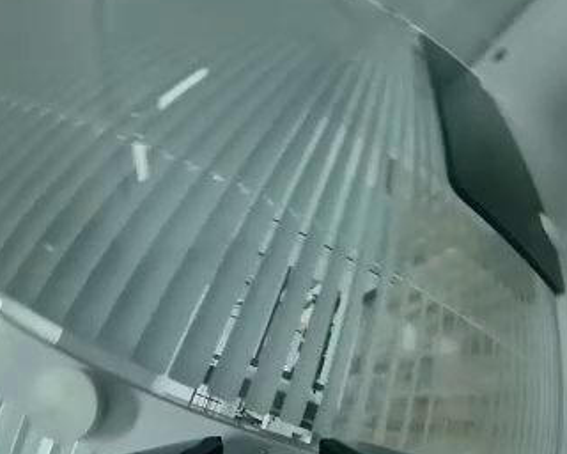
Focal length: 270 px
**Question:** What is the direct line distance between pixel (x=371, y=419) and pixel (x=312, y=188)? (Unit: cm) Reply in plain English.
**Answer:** The segment joining pixel (x=371, y=419) and pixel (x=312, y=188) has a length of 16.8 cm.

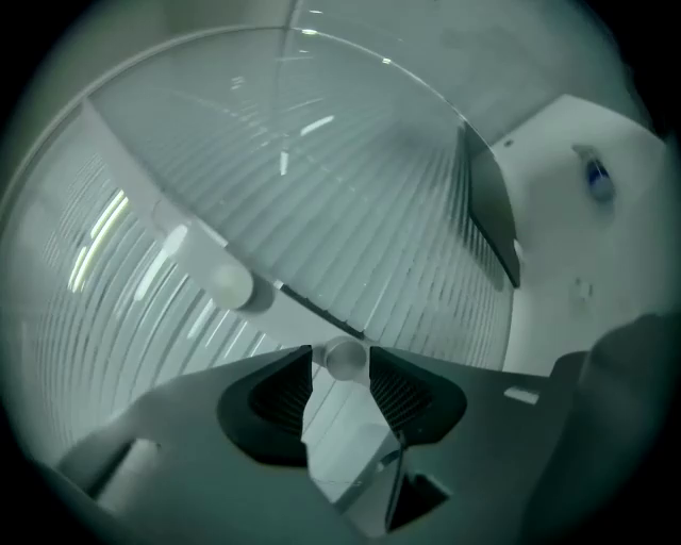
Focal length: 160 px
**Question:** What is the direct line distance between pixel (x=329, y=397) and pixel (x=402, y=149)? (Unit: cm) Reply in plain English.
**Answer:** The segment joining pixel (x=329, y=397) and pixel (x=402, y=149) has a length of 37.9 cm.

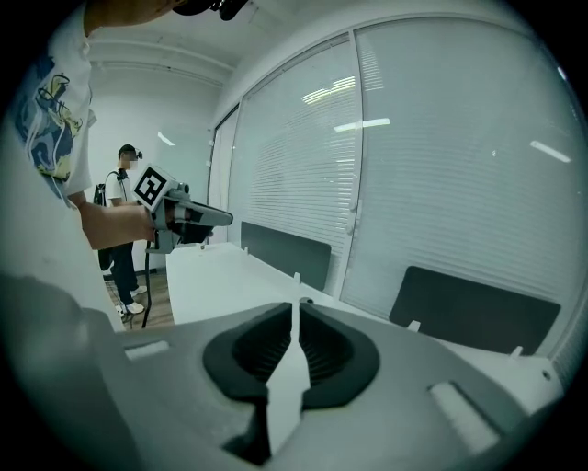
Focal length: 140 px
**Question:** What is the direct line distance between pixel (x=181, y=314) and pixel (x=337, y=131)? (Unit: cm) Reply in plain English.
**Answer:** The segment joining pixel (x=181, y=314) and pixel (x=337, y=131) has a length of 98.8 cm.

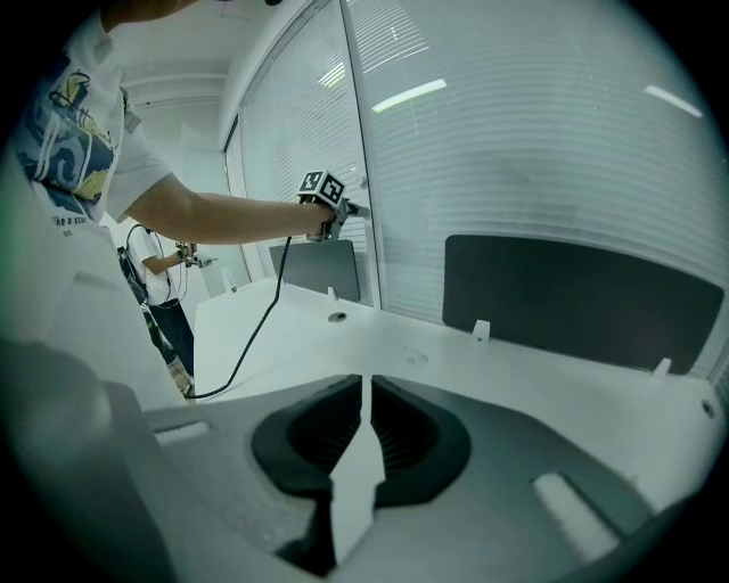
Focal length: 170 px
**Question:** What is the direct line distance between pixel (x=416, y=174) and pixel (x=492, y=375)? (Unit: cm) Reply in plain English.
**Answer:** The segment joining pixel (x=416, y=174) and pixel (x=492, y=375) has a length of 48.6 cm.

